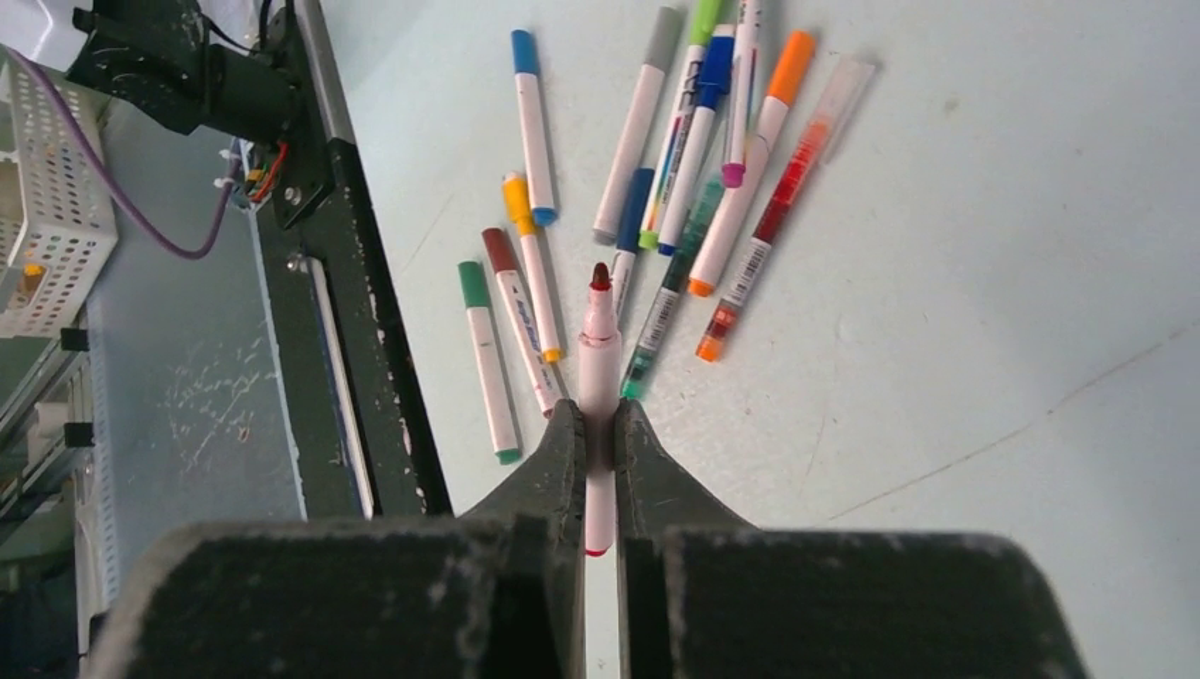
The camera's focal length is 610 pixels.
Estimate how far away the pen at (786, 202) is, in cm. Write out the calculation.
True size ≈ 14.0 cm
Opposite edges: (706, 360), (858, 61)
Apparent size = √((858 - 706)² + (360 - 61)²) = 335 px
Distance = focal length × true size / apparent size = 610 × 14.0 / 335 = 25.5 cm
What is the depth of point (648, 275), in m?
0.30
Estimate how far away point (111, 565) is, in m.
0.62
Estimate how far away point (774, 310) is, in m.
0.27
